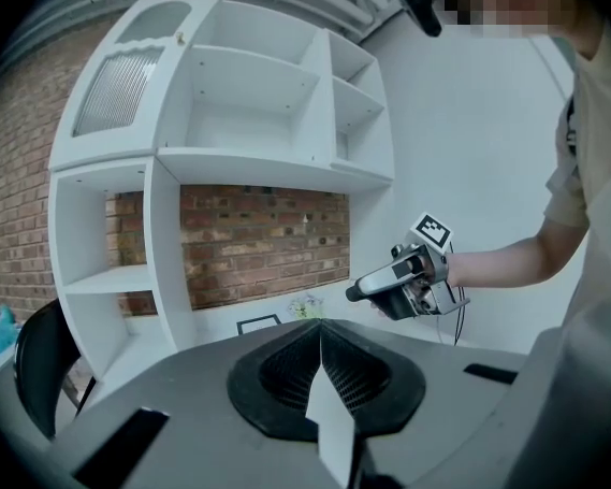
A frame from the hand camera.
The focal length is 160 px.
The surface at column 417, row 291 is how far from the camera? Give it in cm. 22.1
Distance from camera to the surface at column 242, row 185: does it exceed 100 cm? no
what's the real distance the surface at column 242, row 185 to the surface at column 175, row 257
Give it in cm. 34.8
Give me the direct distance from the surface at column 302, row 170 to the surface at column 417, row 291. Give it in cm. 38.0
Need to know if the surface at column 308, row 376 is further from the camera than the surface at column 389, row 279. no
